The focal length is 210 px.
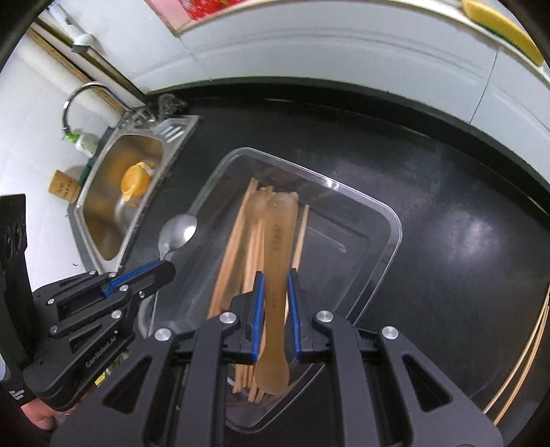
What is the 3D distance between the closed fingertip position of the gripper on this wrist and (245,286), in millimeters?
104

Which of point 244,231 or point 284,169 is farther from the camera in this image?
point 244,231

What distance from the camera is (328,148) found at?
25.2cm

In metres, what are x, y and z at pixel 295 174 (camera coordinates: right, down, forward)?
(0.019, -0.051, 0.207)

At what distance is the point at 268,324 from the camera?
0.118 m

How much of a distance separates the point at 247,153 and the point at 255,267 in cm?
12.9

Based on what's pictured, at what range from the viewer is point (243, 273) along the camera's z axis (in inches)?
9.12

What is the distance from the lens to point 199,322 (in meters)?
0.236

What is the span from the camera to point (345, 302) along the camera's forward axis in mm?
195

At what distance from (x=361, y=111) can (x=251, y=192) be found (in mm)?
191

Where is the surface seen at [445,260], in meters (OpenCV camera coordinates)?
(0.182, 0.037, 0.170)

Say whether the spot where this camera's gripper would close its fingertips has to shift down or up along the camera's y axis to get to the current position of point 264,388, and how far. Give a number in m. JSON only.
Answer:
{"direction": "down", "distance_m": 0.081}

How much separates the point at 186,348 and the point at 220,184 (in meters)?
0.201

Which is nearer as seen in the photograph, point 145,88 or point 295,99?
point 295,99

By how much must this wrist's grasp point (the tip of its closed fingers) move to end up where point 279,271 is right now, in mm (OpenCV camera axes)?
(1, -11, -12)

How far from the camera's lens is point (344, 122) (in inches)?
10.06

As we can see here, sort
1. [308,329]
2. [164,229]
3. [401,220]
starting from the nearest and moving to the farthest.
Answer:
[308,329] → [164,229] → [401,220]

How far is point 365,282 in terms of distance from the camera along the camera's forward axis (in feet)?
0.639

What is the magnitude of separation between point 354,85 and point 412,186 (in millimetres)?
152

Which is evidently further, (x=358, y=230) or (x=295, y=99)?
(x=295, y=99)

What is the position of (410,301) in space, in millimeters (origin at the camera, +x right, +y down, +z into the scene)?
(138, 77, 173)

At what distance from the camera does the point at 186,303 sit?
0.251 m

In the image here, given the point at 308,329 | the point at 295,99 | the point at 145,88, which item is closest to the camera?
the point at 308,329

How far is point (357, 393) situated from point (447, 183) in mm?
256

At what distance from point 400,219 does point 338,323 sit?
174mm

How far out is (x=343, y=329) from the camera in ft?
0.226

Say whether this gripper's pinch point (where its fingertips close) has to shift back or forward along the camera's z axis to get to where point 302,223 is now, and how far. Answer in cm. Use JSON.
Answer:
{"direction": "forward", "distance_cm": 9.8}
